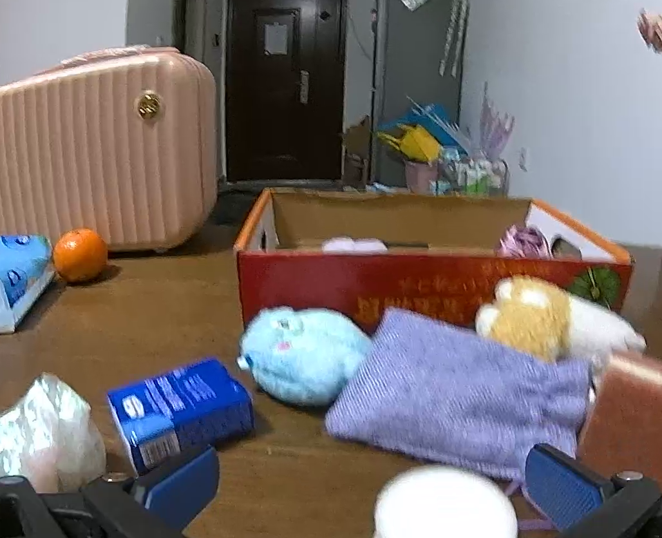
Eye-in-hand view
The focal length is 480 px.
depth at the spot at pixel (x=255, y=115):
473 cm.
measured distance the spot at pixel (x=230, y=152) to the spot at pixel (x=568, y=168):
398 cm.
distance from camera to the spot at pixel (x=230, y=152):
489 cm.
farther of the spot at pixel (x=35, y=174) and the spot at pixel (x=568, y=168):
The spot at pixel (x=568, y=168).
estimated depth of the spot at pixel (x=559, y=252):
49 cm.
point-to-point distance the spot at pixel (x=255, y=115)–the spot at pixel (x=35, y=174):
448 cm.
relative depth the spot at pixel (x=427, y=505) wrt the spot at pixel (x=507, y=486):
-4 cm.
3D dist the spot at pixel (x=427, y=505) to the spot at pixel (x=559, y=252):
40 cm.
